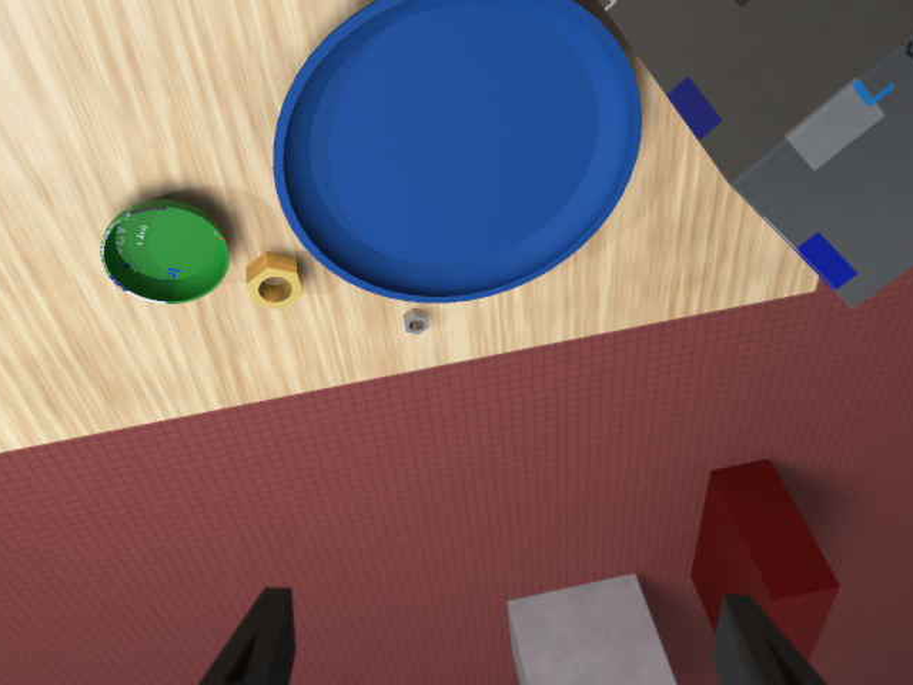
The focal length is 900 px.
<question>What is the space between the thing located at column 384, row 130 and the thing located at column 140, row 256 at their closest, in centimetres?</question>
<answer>3cm.</answer>
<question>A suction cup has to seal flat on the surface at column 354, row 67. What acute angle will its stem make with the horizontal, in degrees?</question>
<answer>90 deg.</answer>
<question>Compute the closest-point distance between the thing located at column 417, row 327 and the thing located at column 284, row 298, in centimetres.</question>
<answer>6cm.</answer>
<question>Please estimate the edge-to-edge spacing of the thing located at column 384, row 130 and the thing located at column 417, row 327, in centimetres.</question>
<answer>2cm.</answer>
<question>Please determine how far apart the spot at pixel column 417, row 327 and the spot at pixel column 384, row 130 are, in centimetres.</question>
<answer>13cm.</answer>
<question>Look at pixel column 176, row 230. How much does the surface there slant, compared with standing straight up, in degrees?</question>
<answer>90 deg.</answer>
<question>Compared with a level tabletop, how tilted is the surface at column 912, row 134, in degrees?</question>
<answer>0 deg.</answer>
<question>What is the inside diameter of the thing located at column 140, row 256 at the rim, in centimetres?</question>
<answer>6cm.</answer>
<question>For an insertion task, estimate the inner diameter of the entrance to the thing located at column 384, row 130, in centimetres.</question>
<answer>16cm.</answer>
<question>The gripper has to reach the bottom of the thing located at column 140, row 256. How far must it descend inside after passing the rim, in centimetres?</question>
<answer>1cm.</answer>
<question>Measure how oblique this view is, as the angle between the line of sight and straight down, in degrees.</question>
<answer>45 deg.</answer>
